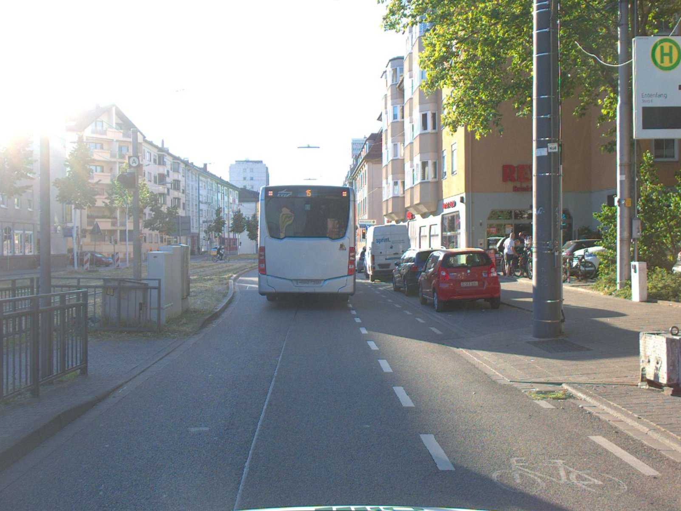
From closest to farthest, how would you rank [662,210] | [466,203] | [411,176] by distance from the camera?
[662,210] → [466,203] → [411,176]

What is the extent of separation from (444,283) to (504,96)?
9.60m

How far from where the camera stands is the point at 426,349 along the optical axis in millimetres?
10711

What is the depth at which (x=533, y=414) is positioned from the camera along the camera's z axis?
21.5 ft

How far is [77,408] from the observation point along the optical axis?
20.3 ft

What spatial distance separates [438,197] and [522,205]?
7.25 m

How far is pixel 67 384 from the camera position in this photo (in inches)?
292

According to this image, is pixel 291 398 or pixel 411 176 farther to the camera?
pixel 411 176

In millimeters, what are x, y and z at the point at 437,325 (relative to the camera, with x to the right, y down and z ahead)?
(1951, 1347, 13865)

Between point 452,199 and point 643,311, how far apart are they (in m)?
23.8

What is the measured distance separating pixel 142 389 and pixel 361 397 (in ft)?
7.87

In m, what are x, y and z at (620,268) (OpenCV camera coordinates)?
(7.16, 0.32, 17.65)

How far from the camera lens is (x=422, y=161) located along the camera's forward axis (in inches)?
1634

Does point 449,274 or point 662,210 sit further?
point 662,210

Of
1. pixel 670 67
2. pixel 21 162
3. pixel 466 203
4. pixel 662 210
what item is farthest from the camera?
pixel 466 203

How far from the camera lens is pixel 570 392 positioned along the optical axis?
7597 millimetres

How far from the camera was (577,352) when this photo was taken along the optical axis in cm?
977

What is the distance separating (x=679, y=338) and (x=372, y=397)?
324 centimetres

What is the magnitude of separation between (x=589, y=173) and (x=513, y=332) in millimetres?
25136

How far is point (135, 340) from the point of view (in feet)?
36.4

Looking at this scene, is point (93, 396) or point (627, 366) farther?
point (627, 366)

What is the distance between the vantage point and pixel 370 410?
6.63 meters

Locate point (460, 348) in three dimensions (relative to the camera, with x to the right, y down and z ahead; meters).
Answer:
(1.91, 1.40, 10.99)
